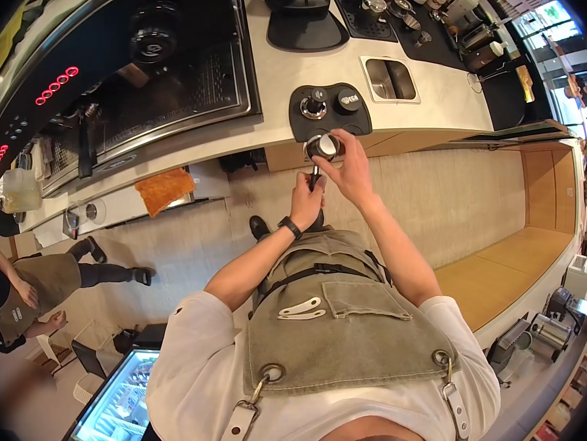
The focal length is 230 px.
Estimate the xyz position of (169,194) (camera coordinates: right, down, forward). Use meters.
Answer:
(-0.370, -0.077, 0.597)

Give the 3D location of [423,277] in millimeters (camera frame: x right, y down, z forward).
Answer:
(255, 110, 380)

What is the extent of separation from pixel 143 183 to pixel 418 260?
0.733 meters

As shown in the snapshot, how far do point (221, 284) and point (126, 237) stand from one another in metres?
1.496

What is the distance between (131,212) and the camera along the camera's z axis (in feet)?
1.891

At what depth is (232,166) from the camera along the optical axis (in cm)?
120.7

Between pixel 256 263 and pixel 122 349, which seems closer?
pixel 256 263

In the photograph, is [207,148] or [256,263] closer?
[256,263]

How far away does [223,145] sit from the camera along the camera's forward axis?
512 mm

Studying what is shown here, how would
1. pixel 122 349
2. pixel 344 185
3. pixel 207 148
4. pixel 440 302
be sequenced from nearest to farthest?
pixel 440 302 → pixel 344 185 → pixel 207 148 → pixel 122 349

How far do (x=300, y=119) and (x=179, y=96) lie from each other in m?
0.291

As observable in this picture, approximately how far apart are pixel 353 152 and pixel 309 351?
335 mm

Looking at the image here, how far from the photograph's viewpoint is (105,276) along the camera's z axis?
110.3 cm

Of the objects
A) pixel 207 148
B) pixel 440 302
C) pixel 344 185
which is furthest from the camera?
pixel 207 148

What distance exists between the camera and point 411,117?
21.13 inches

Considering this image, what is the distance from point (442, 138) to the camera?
1.391 m

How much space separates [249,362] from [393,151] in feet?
5.251

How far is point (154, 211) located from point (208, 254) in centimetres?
90.9

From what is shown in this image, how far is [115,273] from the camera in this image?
46.65 inches

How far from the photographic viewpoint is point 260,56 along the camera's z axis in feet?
1.575

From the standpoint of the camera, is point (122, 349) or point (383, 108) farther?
point (122, 349)

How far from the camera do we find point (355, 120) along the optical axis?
20.41 inches

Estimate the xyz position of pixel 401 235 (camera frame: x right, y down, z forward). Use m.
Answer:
(0.215, 0.029, 0.412)
